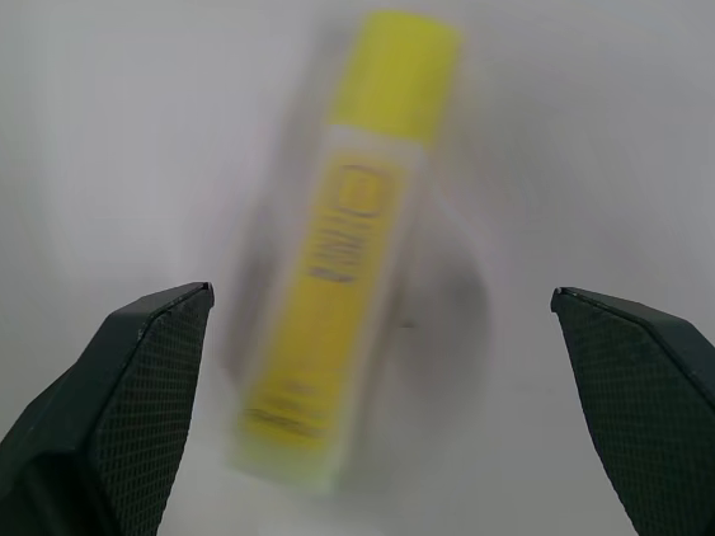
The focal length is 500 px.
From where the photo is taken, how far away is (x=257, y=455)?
0.101 metres

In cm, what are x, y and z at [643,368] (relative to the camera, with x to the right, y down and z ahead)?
(4.2, 1.5, 7.5)

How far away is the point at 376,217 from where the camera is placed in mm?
110

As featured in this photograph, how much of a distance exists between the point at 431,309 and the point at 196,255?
0.060m

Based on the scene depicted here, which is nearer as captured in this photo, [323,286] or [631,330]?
[631,330]

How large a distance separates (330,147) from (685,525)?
90mm

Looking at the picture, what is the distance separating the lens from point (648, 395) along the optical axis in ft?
0.243

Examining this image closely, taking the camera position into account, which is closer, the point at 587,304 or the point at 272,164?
the point at 587,304

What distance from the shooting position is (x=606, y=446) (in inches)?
3.33

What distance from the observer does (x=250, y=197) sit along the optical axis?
5.03 inches

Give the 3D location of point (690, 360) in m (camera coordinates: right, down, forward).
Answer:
(0.044, 0.012, 0.068)

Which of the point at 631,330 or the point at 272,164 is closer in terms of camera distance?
the point at 631,330

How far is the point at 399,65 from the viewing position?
0.118 metres

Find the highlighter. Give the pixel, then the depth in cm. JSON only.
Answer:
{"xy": [346, 247], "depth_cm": 10.8}

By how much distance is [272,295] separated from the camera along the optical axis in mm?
123

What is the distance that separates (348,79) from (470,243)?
0.161 ft

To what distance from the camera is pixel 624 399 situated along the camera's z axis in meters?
0.080

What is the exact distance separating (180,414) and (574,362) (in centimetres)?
7.2
